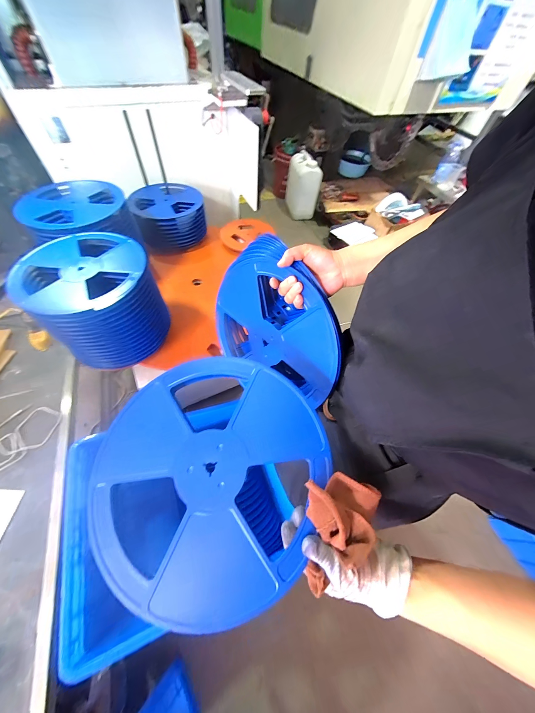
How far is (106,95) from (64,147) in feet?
0.854

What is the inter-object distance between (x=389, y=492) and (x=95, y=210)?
1.147 metres

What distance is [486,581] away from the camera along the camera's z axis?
0.261 metres

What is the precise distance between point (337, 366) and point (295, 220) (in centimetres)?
227.7

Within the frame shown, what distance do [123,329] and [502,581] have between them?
33.33 inches

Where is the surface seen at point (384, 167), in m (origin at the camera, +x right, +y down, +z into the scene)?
(1.033, -1.660, 2.172)

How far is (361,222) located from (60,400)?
2.334 m

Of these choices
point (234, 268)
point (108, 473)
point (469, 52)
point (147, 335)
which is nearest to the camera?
point (108, 473)

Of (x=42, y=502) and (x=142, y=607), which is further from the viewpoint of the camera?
(x=42, y=502)

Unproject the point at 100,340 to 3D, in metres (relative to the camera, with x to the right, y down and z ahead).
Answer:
(-0.470, -0.044, 0.694)

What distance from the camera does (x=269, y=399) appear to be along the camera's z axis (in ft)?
1.244

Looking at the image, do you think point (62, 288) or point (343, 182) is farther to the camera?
point (343, 182)

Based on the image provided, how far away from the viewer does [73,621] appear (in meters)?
0.535

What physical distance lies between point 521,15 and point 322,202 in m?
1.360

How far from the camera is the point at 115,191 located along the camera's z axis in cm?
90.8

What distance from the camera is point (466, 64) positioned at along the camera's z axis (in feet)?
4.774

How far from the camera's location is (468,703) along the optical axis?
859mm

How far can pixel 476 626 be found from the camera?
244mm

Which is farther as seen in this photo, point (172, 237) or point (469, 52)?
point (469, 52)

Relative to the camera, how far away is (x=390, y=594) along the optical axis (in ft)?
0.904

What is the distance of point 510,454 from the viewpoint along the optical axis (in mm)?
151

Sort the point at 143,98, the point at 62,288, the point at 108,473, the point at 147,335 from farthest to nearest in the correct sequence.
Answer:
1. the point at 143,98
2. the point at 147,335
3. the point at 62,288
4. the point at 108,473

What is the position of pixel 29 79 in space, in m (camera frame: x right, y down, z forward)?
(-0.989, -1.150, 1.024)
